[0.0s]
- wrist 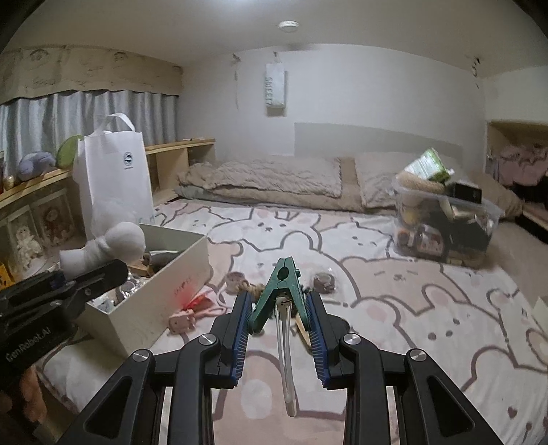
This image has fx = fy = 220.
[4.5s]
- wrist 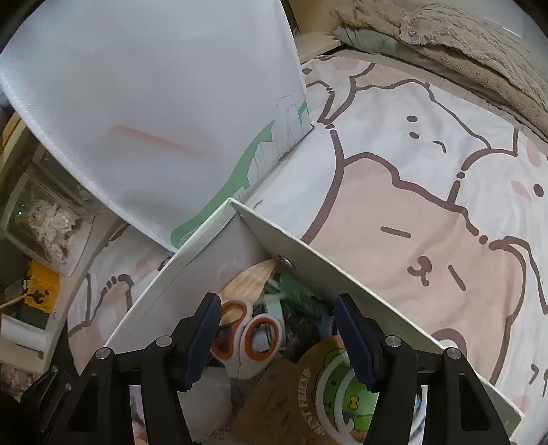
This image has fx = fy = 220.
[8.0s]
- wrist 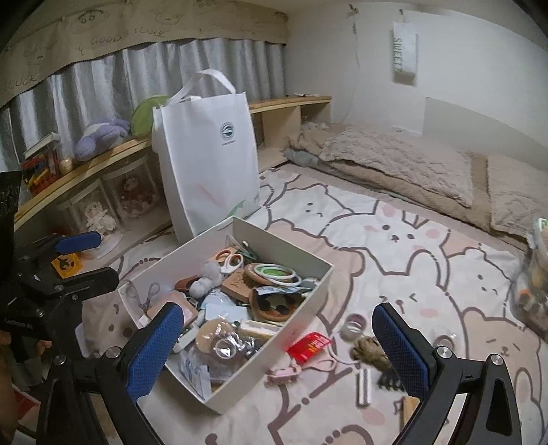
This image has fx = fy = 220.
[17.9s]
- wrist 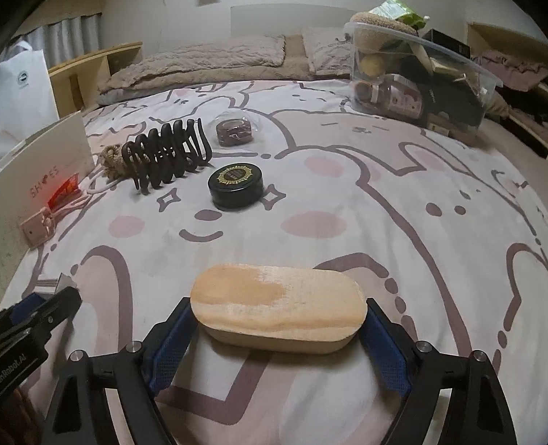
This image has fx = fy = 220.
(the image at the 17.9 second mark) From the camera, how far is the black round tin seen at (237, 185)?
18.3 centimetres
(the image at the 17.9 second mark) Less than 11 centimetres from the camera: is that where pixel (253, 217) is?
no
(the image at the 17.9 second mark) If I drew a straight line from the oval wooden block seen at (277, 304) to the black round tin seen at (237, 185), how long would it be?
11.4 centimetres
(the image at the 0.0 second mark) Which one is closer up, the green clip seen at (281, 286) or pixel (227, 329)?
pixel (227, 329)
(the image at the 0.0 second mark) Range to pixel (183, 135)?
152.3 centimetres
